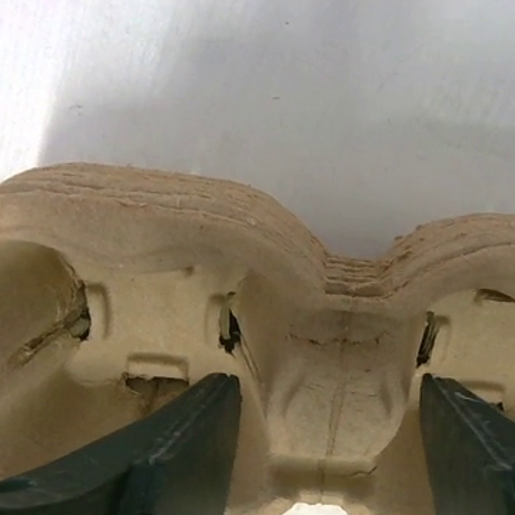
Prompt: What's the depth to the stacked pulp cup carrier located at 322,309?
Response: 5.3 inches

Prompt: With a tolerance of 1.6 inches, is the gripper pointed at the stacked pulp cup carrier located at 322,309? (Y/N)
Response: Y

